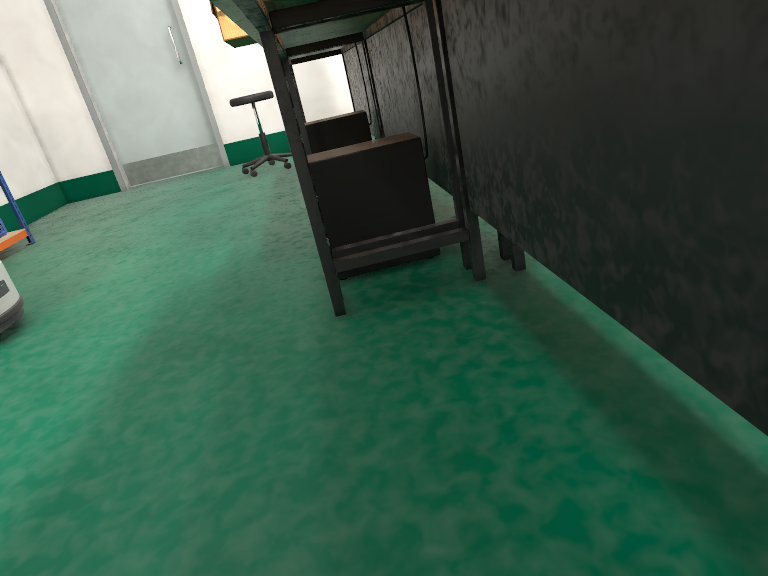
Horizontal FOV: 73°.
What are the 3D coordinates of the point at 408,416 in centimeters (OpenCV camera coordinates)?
(4.4, 23.1, 93.4)

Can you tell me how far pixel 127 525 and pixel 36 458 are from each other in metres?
0.374

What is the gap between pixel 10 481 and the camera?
39.35 inches

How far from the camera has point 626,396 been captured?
2.840 feet

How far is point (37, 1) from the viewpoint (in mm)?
4113

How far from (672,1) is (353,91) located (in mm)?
3357

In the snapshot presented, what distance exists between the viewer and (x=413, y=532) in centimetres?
70.5

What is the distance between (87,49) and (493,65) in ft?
15.120

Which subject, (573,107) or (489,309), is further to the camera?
(489,309)

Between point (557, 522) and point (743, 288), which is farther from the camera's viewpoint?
point (557, 522)

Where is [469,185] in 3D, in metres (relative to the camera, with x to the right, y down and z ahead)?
(0.209, -0.250, 1.269)

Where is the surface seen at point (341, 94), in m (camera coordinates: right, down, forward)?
(-0.384, -1.750, 4.699)

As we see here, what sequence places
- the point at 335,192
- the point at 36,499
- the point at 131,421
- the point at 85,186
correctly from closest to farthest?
1. the point at 36,499
2. the point at 131,421
3. the point at 335,192
4. the point at 85,186

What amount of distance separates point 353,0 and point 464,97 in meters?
0.312

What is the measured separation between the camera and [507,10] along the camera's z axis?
80.8 centimetres

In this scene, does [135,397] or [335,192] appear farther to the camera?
[335,192]

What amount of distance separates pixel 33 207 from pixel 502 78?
4.420 meters

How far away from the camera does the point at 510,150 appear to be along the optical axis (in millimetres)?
941

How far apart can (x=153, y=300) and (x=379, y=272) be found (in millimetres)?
810

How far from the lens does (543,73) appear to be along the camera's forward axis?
0.741 m

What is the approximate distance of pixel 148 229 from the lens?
2.917 m

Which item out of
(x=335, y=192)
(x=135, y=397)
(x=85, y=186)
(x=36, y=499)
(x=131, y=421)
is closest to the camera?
(x=36, y=499)

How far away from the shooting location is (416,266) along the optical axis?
158.7cm
